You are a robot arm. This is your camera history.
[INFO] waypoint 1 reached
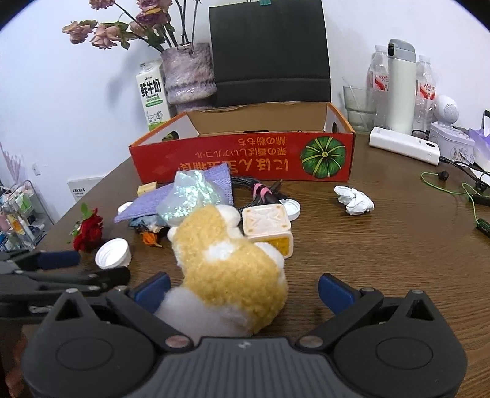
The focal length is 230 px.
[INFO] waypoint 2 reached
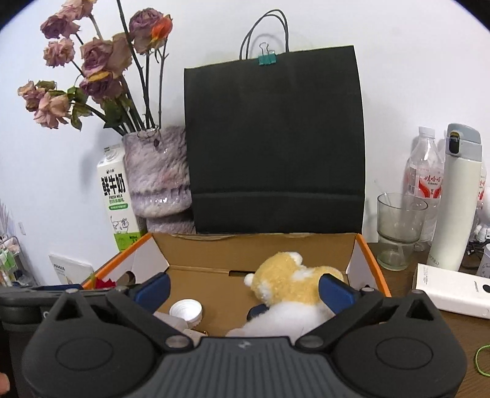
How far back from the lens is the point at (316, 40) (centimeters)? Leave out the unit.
29.7
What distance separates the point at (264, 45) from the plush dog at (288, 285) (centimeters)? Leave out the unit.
39.9
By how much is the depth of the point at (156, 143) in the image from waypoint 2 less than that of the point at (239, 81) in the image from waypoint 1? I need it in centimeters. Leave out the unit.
12.2
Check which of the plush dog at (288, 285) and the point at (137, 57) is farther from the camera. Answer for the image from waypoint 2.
point at (137, 57)
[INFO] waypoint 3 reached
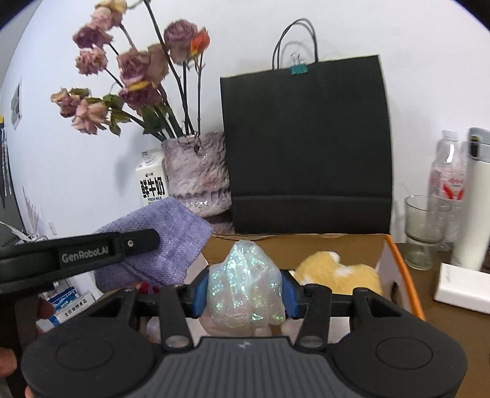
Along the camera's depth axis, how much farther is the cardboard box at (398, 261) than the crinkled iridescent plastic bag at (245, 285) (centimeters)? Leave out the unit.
11.1
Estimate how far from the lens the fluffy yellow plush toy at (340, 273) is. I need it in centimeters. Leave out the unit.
20.6
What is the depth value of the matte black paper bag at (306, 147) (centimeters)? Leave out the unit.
30.9
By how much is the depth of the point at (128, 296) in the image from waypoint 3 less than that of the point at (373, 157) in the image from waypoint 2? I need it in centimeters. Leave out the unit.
27.8
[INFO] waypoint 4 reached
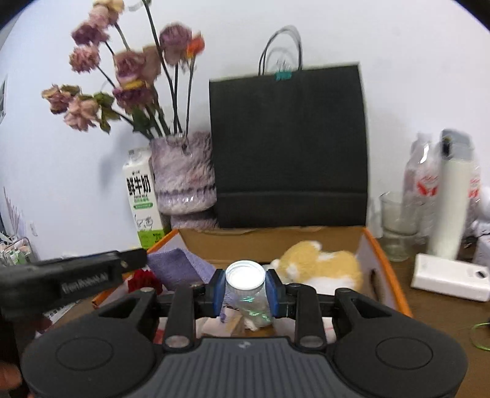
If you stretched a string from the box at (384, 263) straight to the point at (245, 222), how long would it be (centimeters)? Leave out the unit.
24.0
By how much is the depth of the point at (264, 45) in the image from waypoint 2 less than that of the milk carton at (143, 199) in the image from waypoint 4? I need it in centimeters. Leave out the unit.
13.8
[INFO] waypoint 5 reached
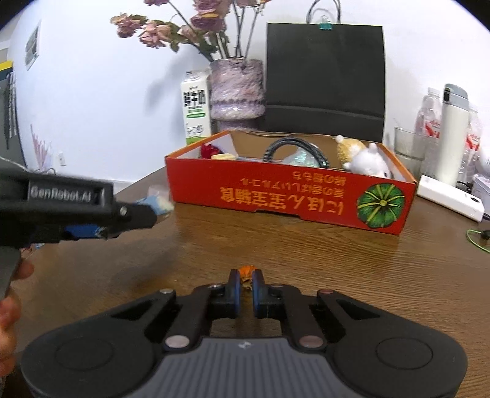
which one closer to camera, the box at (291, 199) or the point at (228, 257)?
point at (228, 257)
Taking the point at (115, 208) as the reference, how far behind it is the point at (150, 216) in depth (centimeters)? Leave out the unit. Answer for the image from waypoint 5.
5.6
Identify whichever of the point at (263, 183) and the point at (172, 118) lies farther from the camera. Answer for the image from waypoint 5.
point at (172, 118)
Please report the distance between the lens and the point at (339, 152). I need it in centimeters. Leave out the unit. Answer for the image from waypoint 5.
33.6
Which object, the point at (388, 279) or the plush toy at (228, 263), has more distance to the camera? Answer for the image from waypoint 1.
point at (388, 279)
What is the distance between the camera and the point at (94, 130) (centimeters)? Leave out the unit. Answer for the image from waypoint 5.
84.6
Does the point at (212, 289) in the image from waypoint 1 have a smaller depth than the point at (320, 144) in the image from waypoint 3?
Yes.
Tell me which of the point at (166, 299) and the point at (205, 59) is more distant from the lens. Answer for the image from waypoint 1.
point at (205, 59)
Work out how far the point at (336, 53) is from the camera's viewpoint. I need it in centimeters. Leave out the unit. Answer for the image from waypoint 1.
42.7
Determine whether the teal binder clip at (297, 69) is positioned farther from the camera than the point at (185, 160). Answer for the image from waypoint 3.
No.
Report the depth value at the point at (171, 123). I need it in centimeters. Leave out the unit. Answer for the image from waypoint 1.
43.0
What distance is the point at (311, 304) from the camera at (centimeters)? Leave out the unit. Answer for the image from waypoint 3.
7.8
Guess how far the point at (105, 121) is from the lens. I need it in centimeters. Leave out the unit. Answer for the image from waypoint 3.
32.5
